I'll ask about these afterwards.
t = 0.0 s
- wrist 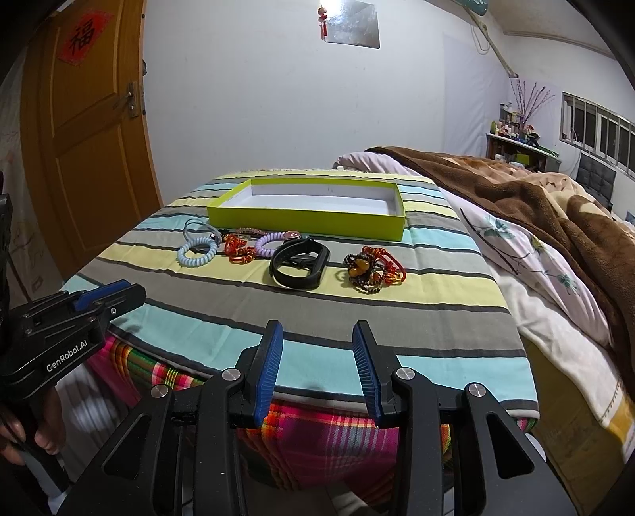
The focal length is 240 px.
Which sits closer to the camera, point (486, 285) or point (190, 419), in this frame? Point (190, 419).
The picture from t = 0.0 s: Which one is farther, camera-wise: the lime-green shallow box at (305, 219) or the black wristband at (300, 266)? The lime-green shallow box.
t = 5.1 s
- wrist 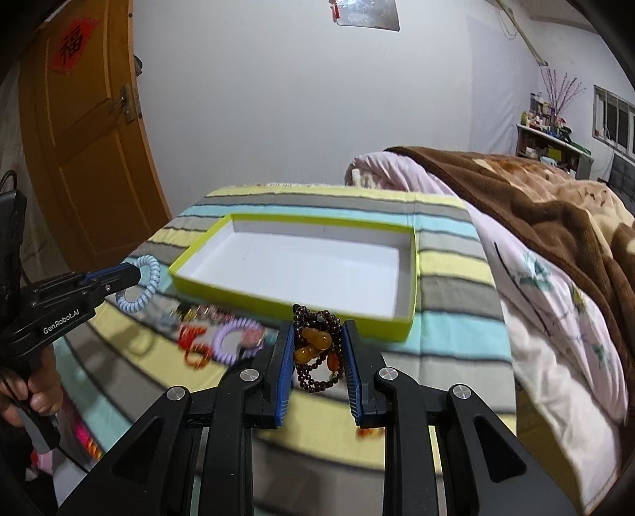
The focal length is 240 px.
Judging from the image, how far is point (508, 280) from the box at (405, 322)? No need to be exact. 310 millimeters.
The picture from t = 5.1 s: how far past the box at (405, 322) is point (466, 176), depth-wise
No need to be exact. 357 millimeters.
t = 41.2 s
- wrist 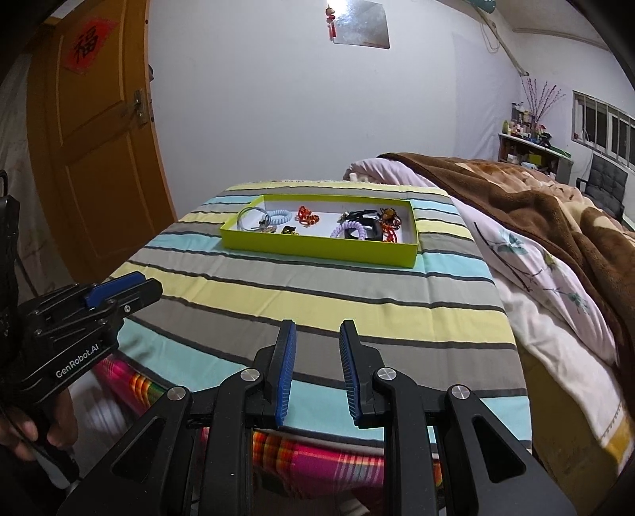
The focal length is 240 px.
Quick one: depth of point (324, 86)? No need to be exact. 1175 millimeters.
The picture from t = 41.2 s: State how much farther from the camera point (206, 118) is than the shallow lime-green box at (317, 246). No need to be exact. 808 millimeters.
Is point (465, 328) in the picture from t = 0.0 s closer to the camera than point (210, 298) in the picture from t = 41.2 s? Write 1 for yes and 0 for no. 1
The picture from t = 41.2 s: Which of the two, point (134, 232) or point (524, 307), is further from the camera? Point (134, 232).
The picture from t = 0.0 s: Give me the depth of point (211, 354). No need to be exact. 163 millimeters.
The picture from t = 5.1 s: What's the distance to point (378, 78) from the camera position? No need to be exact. 1072 millimeters.
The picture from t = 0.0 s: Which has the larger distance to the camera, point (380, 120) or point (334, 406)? Point (380, 120).
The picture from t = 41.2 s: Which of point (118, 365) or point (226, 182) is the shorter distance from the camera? Point (118, 365).
